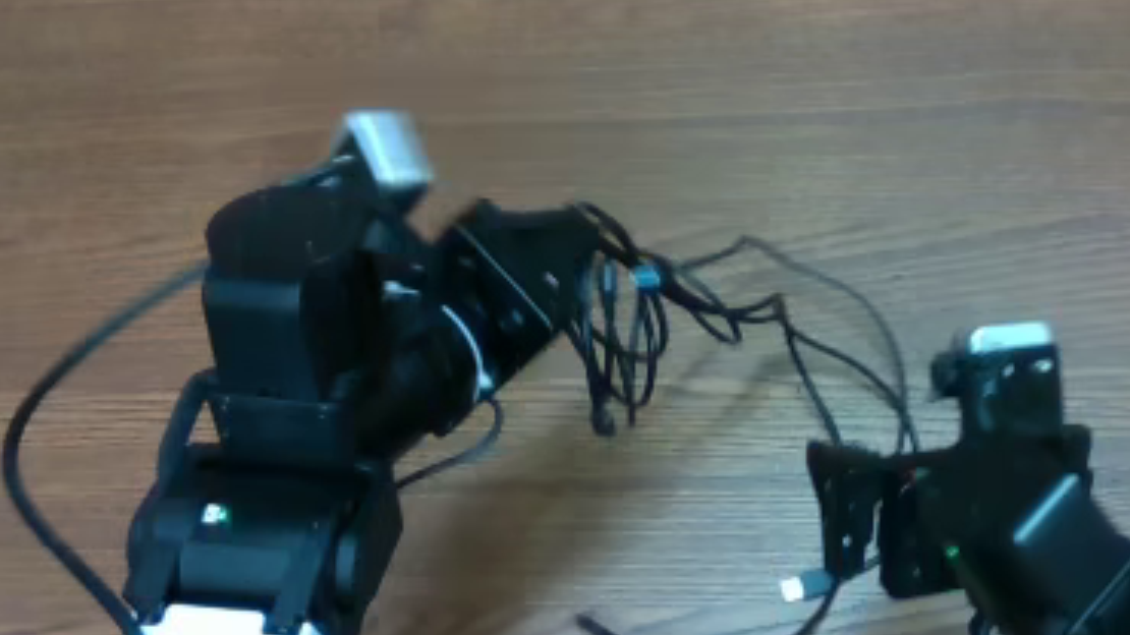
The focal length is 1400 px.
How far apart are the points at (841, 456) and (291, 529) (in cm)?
26.5
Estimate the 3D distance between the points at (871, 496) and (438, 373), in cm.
20.9
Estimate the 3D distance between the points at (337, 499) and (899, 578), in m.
0.272
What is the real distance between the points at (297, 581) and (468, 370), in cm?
14.6
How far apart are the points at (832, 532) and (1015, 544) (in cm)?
15.4
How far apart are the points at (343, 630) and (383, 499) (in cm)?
5.1
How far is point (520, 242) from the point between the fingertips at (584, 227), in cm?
3.8
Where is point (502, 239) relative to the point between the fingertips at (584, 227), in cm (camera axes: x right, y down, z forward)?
-2.3, 1.8, -9.8
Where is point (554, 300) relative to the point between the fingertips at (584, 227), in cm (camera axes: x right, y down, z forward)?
-0.1, 4.4, -9.4
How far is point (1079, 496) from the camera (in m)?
0.518
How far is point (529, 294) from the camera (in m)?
0.601
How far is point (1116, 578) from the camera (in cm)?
54.0
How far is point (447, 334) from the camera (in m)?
0.596
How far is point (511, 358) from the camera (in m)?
0.628
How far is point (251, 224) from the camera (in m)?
0.515
